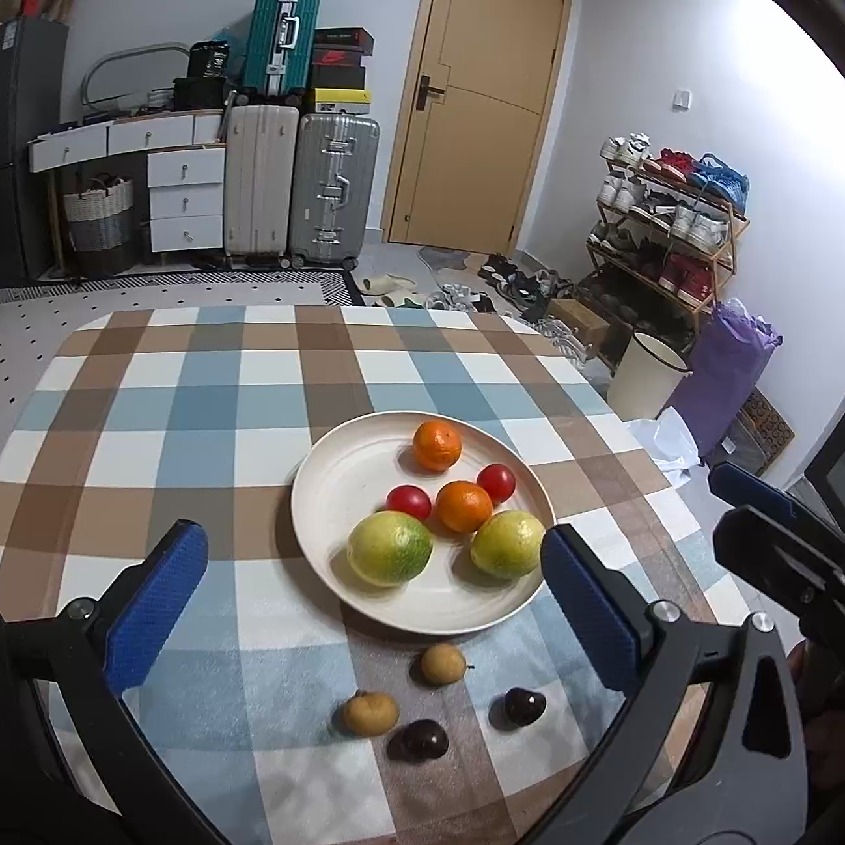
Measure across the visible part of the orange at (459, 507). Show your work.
True span ≈ 4.5 cm
Edge pixels: (443, 524), (480, 487)
Span in the image = √((480 − 443)² + (524 − 487)²) = 52 px
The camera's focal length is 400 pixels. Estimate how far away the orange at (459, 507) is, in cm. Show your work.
Distance from the camera = focal length × true span ÷ span in the image = 400 × 4.5 ÷ 52 = 34.6 cm
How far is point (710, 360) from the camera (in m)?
1.187
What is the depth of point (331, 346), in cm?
55.9
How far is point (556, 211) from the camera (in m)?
2.479
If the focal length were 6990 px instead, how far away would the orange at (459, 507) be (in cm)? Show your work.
Distance from the camera = focal length × true span ÷ span in the image = 6990 × 4.5 ÷ 52 = 604.9 cm
